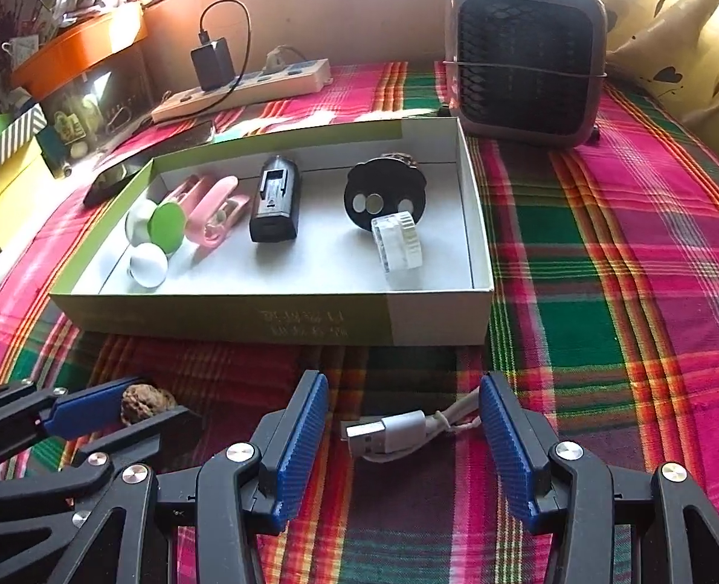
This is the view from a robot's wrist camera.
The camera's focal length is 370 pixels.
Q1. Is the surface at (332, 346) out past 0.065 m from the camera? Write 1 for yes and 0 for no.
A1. 1

